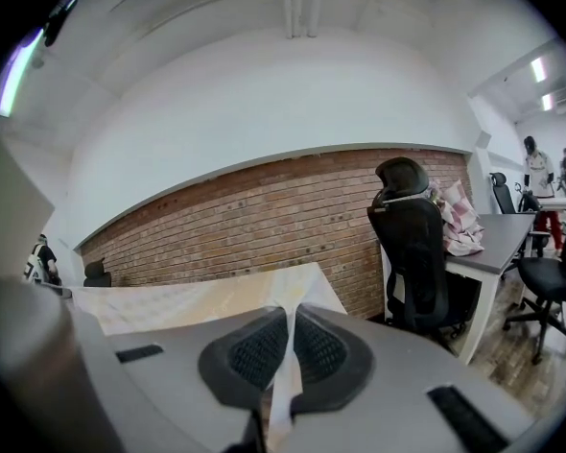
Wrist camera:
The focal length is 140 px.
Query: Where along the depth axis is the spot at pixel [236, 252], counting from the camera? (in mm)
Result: About 1006 mm from the camera.
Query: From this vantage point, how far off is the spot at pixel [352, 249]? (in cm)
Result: The camera is 97.5 cm from the spot at pixel [352, 249].
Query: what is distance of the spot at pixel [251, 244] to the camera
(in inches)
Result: The depth is 39.4 in.
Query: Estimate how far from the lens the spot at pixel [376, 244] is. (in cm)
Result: Somewhere near 96.9 cm.
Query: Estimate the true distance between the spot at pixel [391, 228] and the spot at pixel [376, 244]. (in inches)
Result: I'd say 16.8 in.
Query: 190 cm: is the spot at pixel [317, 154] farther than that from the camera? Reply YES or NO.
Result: NO
